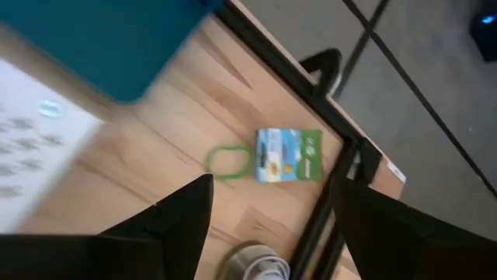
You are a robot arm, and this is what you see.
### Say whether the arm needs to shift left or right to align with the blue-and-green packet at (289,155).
Right, judging by the image.

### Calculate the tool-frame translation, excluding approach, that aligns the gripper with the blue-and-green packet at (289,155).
You'd move 1.9 inches to the right and 3.6 inches down.

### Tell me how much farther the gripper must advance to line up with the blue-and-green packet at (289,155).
Something like 9.4 inches.

